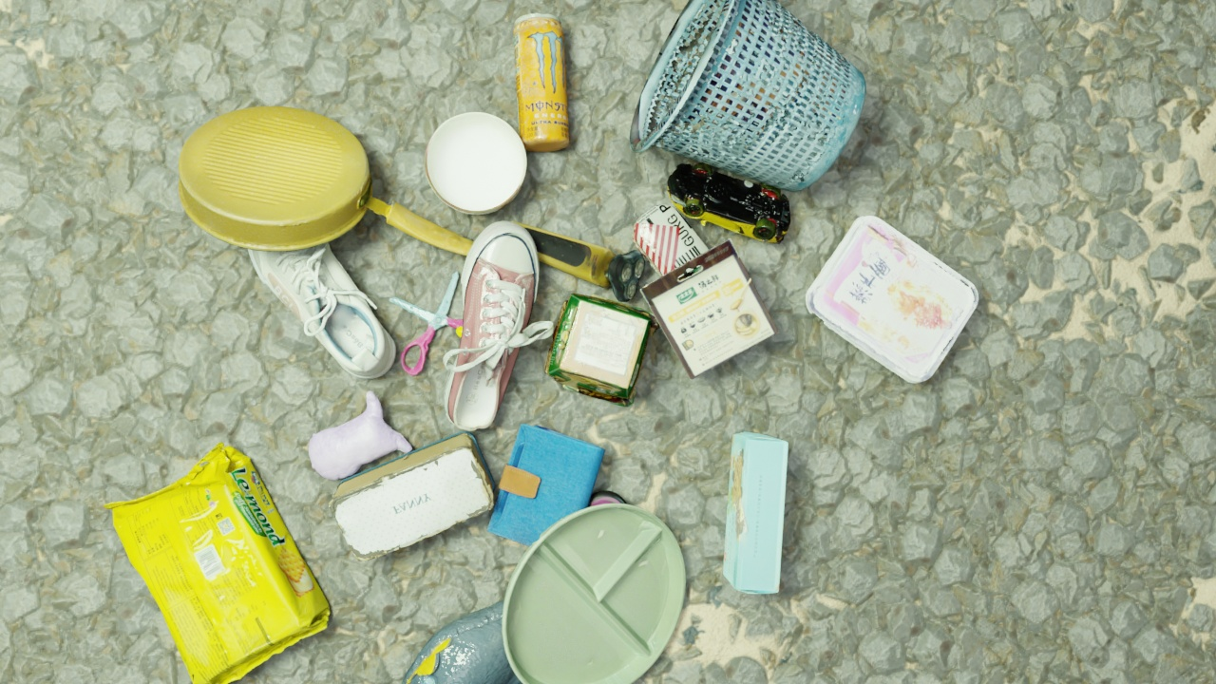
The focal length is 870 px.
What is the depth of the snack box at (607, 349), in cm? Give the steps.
Edge pixels: (612, 300), (581, 394)
True size across the line of sight ≈ 11.1 cm
Apparent size = √((612 - 581)² + (394 - 300)²) = 99 px
Distance from the camera = focal length × true size / apparent size = 870 × 11.1 / 99 = 97.5 cm
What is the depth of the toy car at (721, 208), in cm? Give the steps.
Edge pixels: (667, 181), (790, 221)
True size across the line of sight ≈ 15.1 cm
Apparent size = √((790 - 667)² + (221 - 181)²) = 129 px
Distance from the camera = focal length × true size / apparent size = 870 × 15.1 / 129 = 101.8 cm
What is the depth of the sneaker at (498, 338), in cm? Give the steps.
Edge pixels: (518, 224), (473, 431)
True size across the line of sight ≈ 23.3 cm
Apparent size = √((518 - 473)² + (431 - 224)²) = 212 px
Distance from the camera = focal length × true size / apparent size = 870 × 23.3 / 212 = 95.6 cm
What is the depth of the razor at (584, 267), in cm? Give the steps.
Edge pixels: (535, 245), (645, 270)
True size across the line of sight ≈ 13.0 cm
Apparent size = √((645 - 535)² + (270 - 245)²) = 113 px
Distance from the camera = focal length × true size / apparent size = 870 × 13.0 / 113 = 100.1 cm
